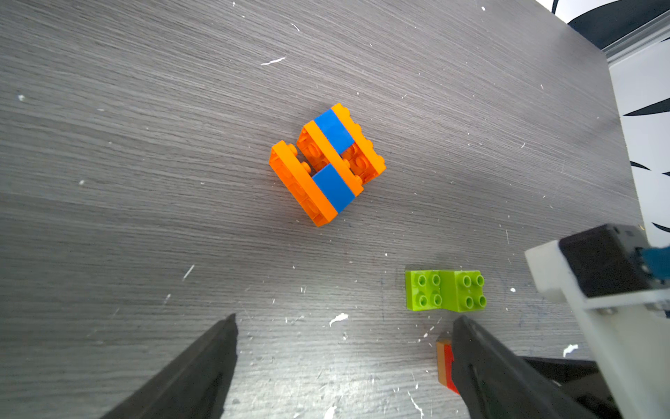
end effector tip to the blue block @ (329, 181) distance: 10.2 cm
the lime green brick @ (450, 290) horizontal offset from tool tip: right: 9.8 cm
gripper advance to level with the lime green brick @ (450, 290): 8.9 cm
